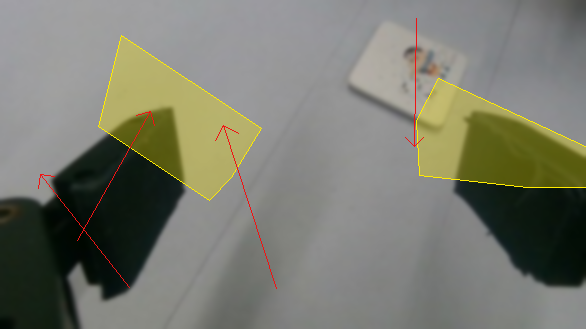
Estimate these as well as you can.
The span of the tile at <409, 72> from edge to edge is 5.8 cm.
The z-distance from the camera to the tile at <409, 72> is 20.3 cm.
